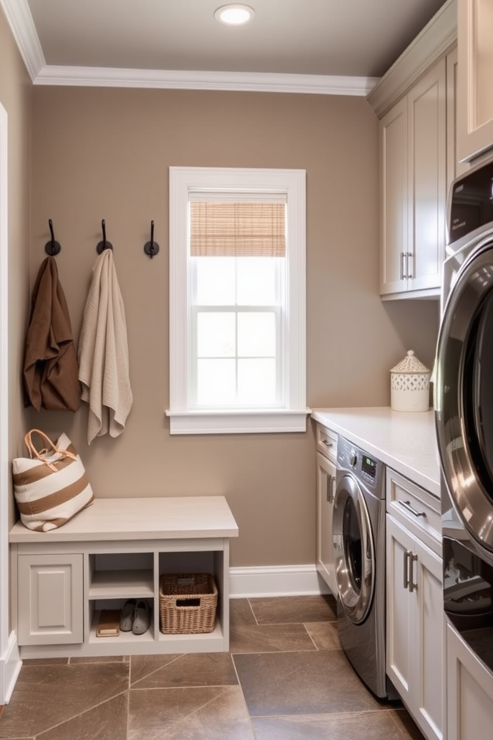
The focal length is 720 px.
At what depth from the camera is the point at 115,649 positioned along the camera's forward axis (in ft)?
9.84

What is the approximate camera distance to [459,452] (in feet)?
5.05

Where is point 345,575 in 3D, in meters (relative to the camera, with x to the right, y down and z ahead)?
(0.40, 0.84, 2.90)

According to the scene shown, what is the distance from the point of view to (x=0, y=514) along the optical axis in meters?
2.69

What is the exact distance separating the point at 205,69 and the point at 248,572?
2526mm

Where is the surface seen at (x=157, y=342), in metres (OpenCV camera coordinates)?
(-0.45, -0.14, 3.61)

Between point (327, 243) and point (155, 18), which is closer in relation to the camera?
point (155, 18)

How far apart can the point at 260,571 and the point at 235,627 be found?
0.45 metres

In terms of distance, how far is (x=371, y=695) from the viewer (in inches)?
103

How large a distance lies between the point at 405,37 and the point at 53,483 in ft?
8.08

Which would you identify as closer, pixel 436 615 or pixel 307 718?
pixel 436 615

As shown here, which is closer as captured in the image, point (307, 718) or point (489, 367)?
point (489, 367)

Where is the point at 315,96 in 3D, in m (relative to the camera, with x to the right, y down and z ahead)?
(0.35, -1.39, 3.70)

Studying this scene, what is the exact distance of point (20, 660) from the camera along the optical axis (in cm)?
291

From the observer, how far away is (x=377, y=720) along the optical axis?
2.44 meters

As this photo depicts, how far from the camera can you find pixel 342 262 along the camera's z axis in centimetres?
374

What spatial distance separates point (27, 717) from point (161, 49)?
9.31 ft

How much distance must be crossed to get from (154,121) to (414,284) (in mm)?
1524

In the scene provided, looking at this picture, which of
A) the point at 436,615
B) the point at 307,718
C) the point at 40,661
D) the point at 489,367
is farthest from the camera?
the point at 40,661

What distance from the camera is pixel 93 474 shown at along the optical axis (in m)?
3.56

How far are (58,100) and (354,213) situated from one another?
1.58 meters

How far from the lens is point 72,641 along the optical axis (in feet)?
9.70

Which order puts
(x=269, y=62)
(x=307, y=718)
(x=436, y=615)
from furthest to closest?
(x=269, y=62)
(x=307, y=718)
(x=436, y=615)
